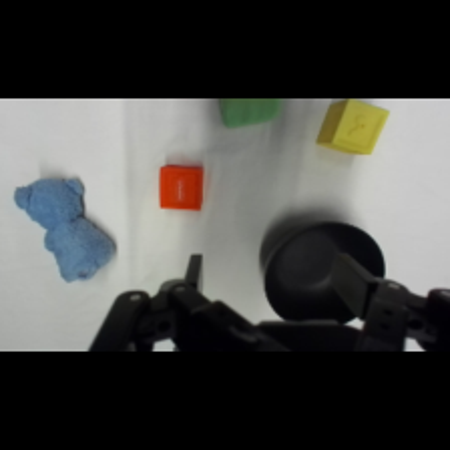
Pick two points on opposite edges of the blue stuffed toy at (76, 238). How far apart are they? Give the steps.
Physical size ≈ 14.1 cm
Edges: (41, 181), (96, 270)
Apparent size = sqrt((96 - 41)^2 + (270 - 181)^2) = 105 px
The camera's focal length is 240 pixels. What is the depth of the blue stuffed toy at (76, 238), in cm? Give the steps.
Depth = focal length * physical size / apparent size = 240 * 14.1 / 105 = 32.2 cm
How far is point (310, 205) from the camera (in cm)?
38.7
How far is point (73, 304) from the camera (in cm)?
43.2
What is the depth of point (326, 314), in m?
0.39
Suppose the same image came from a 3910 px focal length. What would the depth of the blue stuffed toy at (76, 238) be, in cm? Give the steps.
Depth = focal length * physical size / apparent size = 3910 * 14.1 / 105 = 525.1 cm
